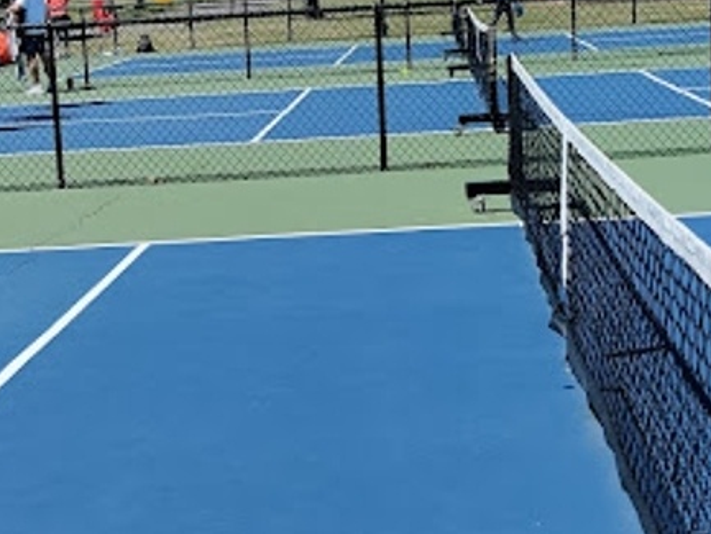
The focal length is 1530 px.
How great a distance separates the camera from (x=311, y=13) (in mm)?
19373

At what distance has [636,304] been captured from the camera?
19.9ft

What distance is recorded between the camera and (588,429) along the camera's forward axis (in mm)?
6561

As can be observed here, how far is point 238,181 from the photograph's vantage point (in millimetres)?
14663

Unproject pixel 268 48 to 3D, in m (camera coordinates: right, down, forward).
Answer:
(-2.12, -5.34, 37.28)

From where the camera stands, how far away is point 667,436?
5.23m

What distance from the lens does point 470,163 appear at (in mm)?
14551

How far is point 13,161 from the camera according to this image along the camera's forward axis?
55.5 ft

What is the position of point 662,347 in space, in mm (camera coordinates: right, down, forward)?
(1137, 296, 5643)

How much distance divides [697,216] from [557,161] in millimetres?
2921

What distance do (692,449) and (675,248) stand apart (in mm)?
933

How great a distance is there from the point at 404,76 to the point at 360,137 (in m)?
8.85

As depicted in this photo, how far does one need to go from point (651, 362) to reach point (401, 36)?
34.4 m

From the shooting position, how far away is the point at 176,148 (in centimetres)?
1748

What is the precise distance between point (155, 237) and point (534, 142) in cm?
318

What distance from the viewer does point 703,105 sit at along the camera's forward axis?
18687 mm

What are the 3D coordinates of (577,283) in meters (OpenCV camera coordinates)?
(1.11, 0.08, 7.64)
